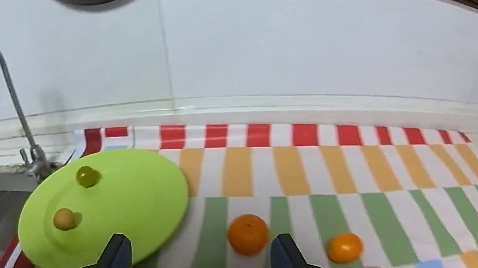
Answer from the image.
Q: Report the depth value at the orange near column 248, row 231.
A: 267 mm
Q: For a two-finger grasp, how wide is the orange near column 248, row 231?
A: 39 mm
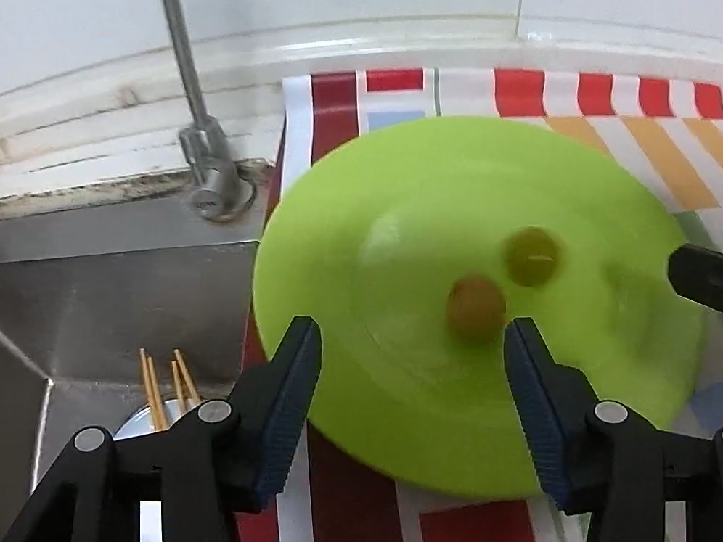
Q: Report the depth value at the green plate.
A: 221 mm
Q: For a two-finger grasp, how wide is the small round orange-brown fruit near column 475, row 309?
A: 24 mm
